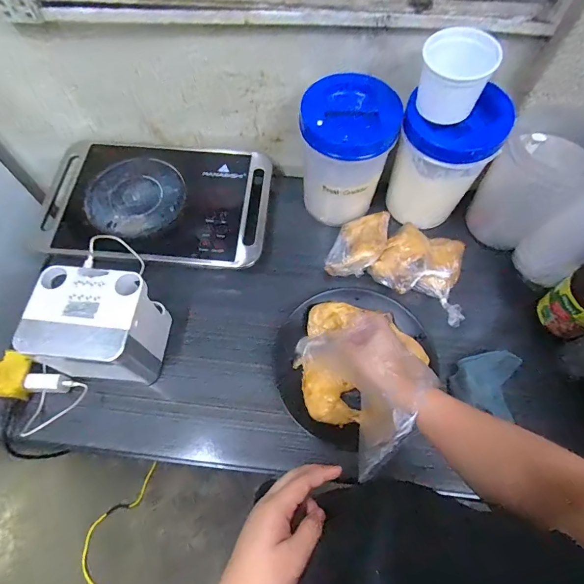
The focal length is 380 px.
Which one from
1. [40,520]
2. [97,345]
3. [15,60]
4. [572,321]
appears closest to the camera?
[97,345]

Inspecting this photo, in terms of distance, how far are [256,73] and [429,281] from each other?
0.49 metres

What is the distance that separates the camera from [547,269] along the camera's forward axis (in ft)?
2.16

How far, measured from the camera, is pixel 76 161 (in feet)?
2.59

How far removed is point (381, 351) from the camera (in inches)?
20.58

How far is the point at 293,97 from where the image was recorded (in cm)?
69.2

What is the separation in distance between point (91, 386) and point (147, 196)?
37.7 cm

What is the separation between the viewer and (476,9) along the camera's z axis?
0.56m

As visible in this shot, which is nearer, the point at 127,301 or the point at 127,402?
the point at 127,301

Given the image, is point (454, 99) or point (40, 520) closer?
point (454, 99)

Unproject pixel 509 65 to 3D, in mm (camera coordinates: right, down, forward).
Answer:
(352, -366, 607)

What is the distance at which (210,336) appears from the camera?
2.260ft

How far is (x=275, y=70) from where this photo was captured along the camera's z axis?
2.162 feet

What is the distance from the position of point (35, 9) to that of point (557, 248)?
91.4 cm

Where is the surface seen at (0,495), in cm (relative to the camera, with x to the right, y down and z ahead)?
(-96.5, 67.4, 124.0)

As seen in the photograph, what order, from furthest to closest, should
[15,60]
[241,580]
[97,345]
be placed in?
1. [15,60]
2. [97,345]
3. [241,580]

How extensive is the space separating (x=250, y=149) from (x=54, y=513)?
1.38 meters

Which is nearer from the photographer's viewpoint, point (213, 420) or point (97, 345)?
point (97, 345)

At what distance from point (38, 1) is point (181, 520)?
133.8 centimetres

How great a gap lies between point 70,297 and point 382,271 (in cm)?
51.8

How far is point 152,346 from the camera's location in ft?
2.02

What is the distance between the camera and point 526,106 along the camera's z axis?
63.7 cm

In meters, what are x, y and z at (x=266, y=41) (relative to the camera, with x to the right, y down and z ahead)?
(-0.042, -0.411, 0.616)
